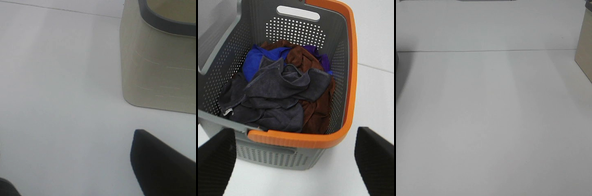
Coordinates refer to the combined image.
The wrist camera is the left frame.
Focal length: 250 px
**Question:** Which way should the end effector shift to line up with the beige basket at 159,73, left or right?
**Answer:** From what I can see, right.

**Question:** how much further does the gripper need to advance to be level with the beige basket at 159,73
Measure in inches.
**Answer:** Something like 9.3in.

